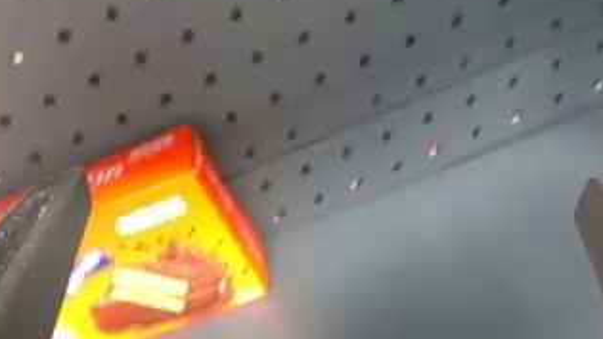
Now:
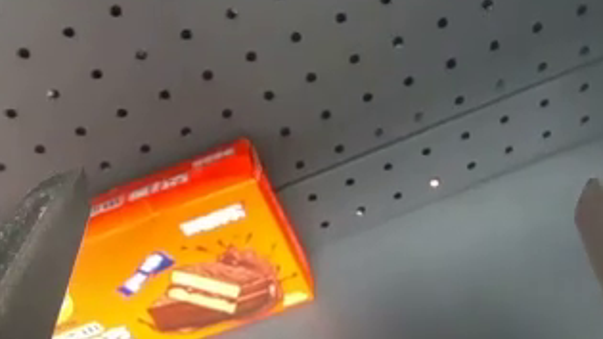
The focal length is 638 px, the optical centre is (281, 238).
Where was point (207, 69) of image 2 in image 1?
[141, 52]
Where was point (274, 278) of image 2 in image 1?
[223, 275]
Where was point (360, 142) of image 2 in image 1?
[315, 127]
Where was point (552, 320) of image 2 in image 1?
[516, 320]
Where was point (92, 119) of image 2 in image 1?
[17, 109]
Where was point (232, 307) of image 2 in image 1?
[180, 306]
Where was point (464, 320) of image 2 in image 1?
[424, 319]
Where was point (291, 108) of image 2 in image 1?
[237, 91]
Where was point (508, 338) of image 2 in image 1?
out of view
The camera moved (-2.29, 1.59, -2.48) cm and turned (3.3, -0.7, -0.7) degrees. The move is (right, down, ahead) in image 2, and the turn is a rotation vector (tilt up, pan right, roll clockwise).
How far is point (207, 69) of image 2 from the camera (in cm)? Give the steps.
In image 1: (141, 52)
Lens distortion: small
With the camera's turn undone = (141, 52) rotated by (-3.3, 0.7, 0.7) degrees = (153, 90)
Shift in x = 153 - 207 = -54 px
Pixels from centre = 153 - 281 = -128 px
Depth = (focal length × move right - pixels from centre × move ahead) / shift = (638 × (-2.29) - (-128) × (-2.48)) / (-54) = (-1461.02 - 317.44) / (-54) = -1778.46 / (-54) = 32.9 cm
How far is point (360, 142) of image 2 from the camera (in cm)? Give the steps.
In image 1: (315, 127)
Lens distortion: small
With the camera's turn undone = (315, 127) rotated by (-3.3, 0.7, 0.7) degrees = (324, 165)
Shift in x = 324 - 360 = -36 px
Pixels from centre = 324 - 281 = 43 px
Depth = (focal length × move right - pixels from centre × move ahead) / shift = (638 × (-2.29) - 43 × (-2.48)) / (-36) = (-1461.02 - (-106.64)) / (-36) = -1354.38 / (-36) = 37.6 cm
